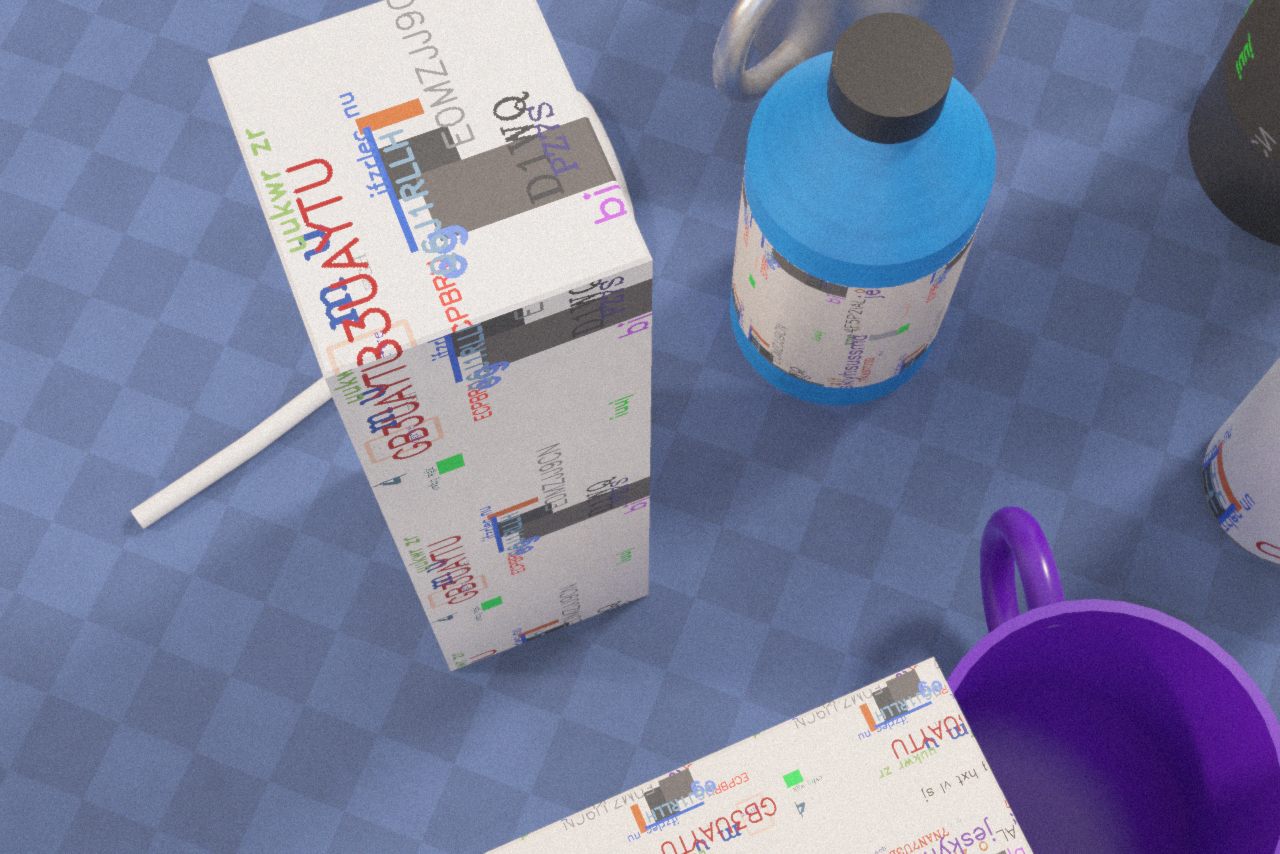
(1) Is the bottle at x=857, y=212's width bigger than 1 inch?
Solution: yes
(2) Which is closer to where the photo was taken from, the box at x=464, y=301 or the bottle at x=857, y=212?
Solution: the box
